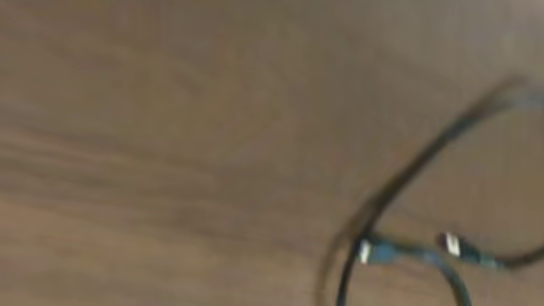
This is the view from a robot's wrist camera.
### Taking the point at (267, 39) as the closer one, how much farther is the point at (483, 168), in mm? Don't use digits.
Sixty-five millimetres

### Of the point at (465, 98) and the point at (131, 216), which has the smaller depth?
The point at (131, 216)

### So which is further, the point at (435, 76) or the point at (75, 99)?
The point at (435, 76)

